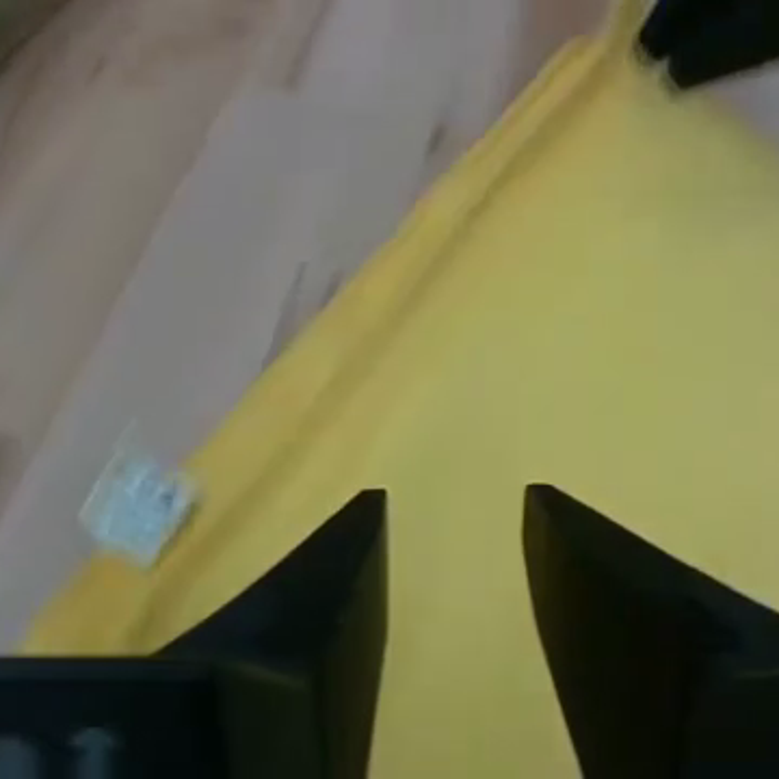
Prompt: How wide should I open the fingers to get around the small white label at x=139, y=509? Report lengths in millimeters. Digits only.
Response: 24

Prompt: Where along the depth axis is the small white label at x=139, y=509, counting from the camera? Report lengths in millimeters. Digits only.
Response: 165

